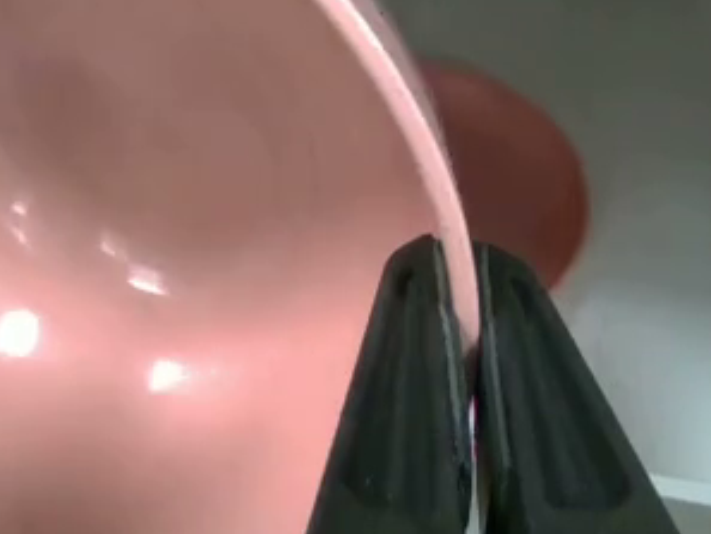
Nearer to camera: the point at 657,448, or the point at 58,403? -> point at 58,403
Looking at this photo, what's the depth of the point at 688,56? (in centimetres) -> 45.1
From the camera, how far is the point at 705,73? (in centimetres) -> 44.1
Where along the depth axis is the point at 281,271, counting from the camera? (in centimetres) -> 16.3
